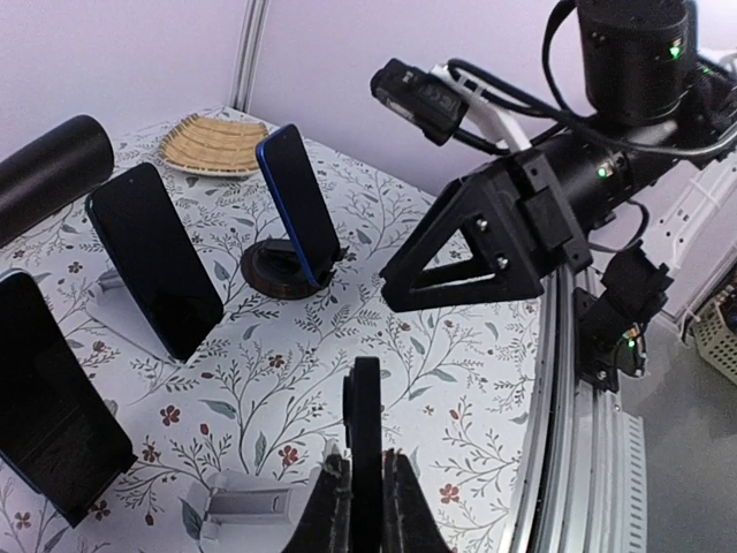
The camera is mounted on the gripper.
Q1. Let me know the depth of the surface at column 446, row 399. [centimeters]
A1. 35.1

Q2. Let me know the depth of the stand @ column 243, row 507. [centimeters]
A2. 22.1

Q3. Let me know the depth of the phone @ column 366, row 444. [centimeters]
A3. 9.2

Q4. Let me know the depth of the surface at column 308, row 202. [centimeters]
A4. 36.1

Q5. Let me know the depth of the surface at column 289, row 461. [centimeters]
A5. 26.6

